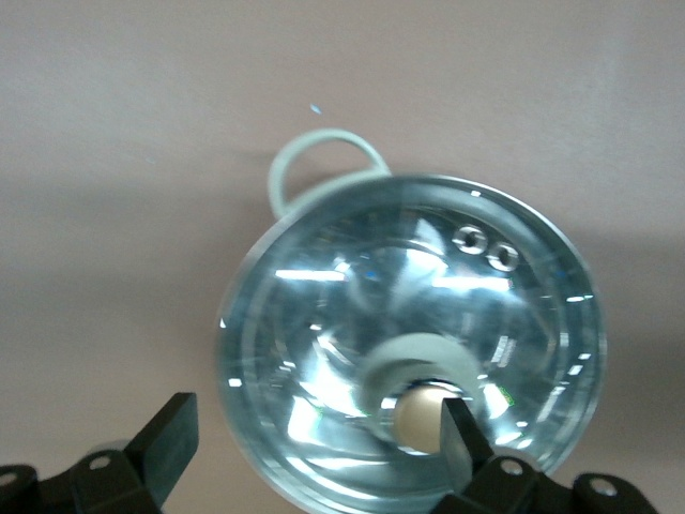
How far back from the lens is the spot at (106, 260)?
Approximately 37.7 cm
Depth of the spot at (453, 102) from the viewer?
Approximately 35.4 cm
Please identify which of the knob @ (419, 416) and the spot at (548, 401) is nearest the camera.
The knob @ (419, 416)
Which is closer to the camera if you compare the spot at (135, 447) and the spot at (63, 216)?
The spot at (135, 447)
